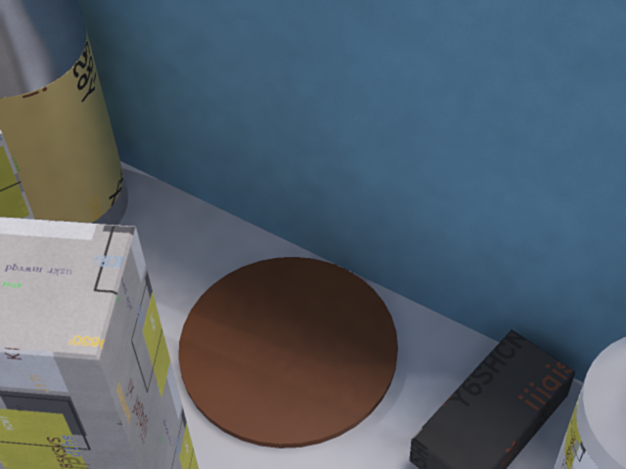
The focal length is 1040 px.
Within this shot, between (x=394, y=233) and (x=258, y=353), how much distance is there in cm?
7.8

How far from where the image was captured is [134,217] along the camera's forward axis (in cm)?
50.2

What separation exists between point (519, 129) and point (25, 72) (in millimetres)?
191

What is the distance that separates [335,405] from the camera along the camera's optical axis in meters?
0.431

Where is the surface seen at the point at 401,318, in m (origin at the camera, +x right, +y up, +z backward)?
(0.039, -0.037, -0.462)

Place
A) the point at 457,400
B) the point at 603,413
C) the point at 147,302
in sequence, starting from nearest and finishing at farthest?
the point at 147,302
the point at 603,413
the point at 457,400

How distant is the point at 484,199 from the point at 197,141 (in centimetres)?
14.6

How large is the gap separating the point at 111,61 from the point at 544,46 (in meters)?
0.217

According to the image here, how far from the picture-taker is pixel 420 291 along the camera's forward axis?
0.458 meters

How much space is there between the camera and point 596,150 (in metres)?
0.342

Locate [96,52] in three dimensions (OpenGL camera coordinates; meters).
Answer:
(-0.098, 0.082, -0.467)

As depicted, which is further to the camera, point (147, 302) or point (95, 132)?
point (95, 132)

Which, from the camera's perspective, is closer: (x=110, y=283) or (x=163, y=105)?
(x=110, y=283)

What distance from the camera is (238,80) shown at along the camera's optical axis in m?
0.423

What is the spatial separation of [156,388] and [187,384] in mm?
161

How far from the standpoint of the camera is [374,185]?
42.2cm

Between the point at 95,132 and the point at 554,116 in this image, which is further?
the point at 95,132

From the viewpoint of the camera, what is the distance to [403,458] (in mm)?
419

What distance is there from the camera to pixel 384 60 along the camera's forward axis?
0.367 meters

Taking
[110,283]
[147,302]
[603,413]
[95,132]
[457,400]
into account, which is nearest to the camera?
[110,283]

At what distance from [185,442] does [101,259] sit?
10.3 cm

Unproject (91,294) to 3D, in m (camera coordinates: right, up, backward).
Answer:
(-0.050, -0.014, -0.235)

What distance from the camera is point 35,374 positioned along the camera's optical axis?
0.233 meters
